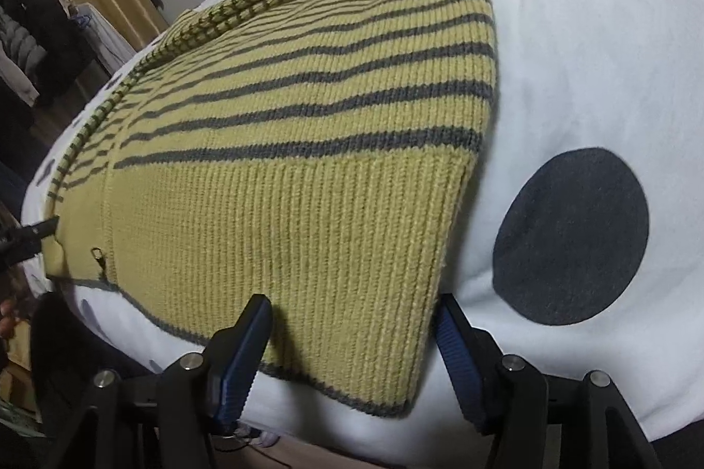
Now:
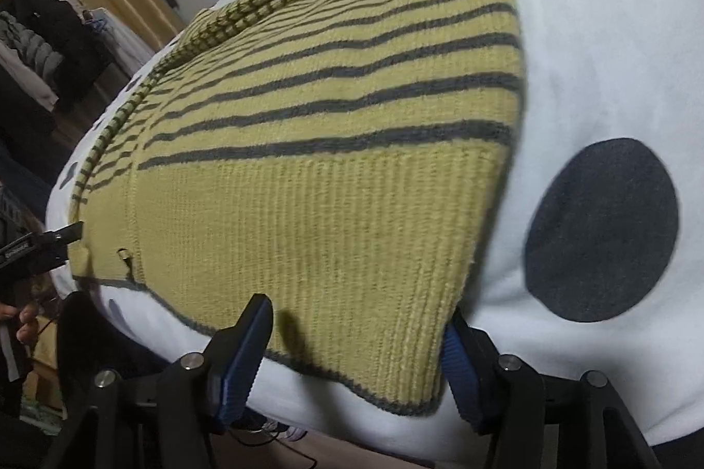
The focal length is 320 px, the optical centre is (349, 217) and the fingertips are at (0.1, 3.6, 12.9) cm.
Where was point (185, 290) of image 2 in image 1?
[157, 291]
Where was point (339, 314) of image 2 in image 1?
[309, 317]
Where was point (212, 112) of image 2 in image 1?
[189, 113]
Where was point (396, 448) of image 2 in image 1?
[369, 451]
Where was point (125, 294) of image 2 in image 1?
[97, 295]
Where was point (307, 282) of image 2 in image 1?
[278, 284]
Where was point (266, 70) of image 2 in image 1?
[245, 73]
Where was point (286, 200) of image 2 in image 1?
[258, 203]
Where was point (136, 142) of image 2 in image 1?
[113, 141]
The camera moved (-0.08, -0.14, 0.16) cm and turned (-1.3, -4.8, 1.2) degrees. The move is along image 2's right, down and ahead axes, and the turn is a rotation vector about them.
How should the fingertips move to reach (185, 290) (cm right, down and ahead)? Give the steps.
In image 1: (157, 291)
Lens distortion: too large to triangulate
Estimated depth ≈ 16.0 cm
Right of the camera ≈ -9.2 cm
Down from the camera ≈ 4.1 cm
From the fingertips = (right, down, depth) - fingertips = (-9.2, 4.1, 16.0) - (0.1, 3.6, 12.9) = (-9.3, 0.5, 3.1) cm
Between the fingers? no
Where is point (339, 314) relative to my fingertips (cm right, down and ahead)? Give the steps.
In image 1: (309, 317)
Lens distortion: small
With the camera's turn undone = (309, 317) rotated by (1.3, 4.8, -1.2) degrees = (338, 309)
Disparity in y = 309 - 314 = -5 px, too small to triangulate
Estimated depth ≈ 11.1 cm
Right of the camera = (x - centre x) × depth / focal length = (339 - 349) × 11.1 / 320 = -0.3 cm
Down from the camera = (y - centre y) × depth / focal length = (314 - 217) × 11.1 / 320 = 3.4 cm
From the fingertips = (right, down, depth) - fingertips = (-0.3, 3.4, 11.1) - (0.1, 3.6, 12.9) = (-0.4, -0.2, -1.8) cm
Between the fingers? yes
